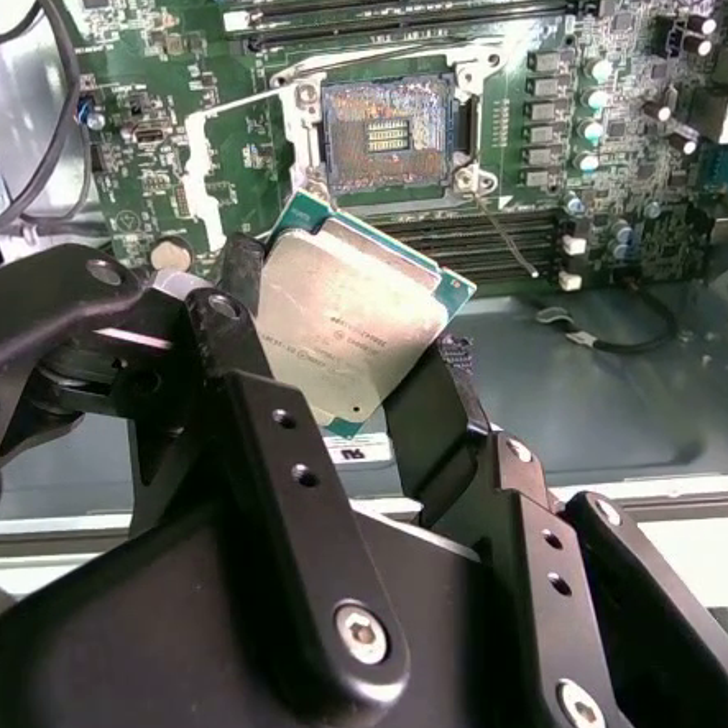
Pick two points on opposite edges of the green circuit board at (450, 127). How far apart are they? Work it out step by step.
Actual span ≈ 27.1 cm
Endpoints: (104, 127), (687, 127)
Span in pixels = 687 − 104 = 583 px
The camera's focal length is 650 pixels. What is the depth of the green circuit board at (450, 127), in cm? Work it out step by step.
Depth = focal length × actual span ÷ span in pixels = 650 × 27.1 ÷ 583 = 30.2 cm
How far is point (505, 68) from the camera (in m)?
0.285
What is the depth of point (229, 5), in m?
0.268
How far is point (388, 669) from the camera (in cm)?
6.1
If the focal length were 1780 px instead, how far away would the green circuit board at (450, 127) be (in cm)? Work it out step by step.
Depth = focal length × actual span ÷ span in pixels = 1780 × 27.1 ÷ 583 = 82.7 cm
